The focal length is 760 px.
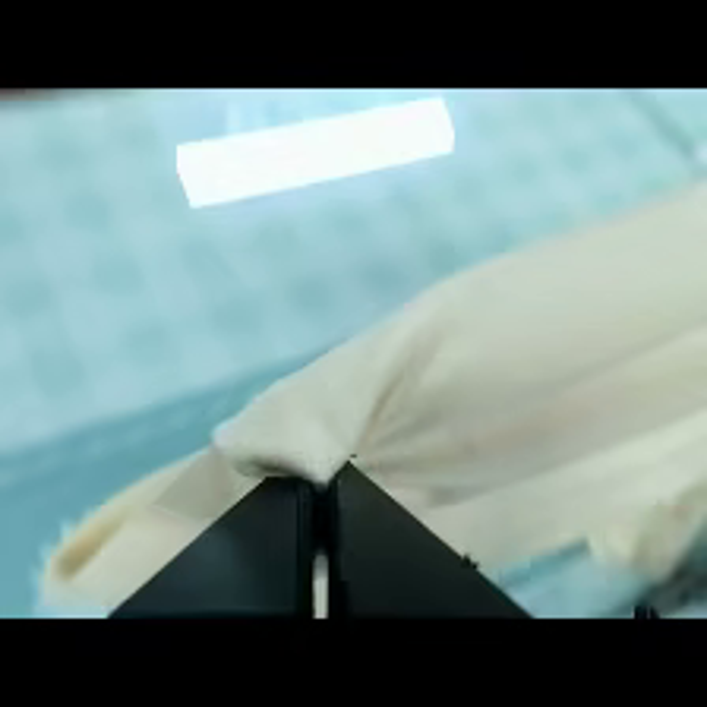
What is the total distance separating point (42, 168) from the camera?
70.8 cm

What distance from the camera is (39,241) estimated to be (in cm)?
66.9

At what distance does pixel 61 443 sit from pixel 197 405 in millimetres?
109

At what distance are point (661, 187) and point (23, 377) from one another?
71.3 centimetres

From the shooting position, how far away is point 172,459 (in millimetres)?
598

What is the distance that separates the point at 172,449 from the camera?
1.974 feet

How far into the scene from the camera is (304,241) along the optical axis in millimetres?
732

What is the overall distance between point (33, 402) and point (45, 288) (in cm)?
10.9

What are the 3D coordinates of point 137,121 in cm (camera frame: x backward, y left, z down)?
(-75.7, 19.2, -24.4)

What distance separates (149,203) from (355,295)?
0.696 ft

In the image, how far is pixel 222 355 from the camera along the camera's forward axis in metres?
0.65

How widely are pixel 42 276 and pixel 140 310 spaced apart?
3.49 inches

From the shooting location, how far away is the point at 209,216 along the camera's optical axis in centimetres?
72.3

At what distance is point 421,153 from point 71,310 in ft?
1.33

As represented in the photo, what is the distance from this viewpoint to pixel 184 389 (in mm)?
630

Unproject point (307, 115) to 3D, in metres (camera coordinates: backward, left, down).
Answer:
(-0.811, 0.023, -0.269)

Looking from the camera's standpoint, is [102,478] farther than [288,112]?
No

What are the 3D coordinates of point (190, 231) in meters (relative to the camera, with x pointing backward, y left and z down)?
(-0.709, 0.129, -0.125)

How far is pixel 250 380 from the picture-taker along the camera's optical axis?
0.65 metres

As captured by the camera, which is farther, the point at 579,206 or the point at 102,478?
the point at 579,206
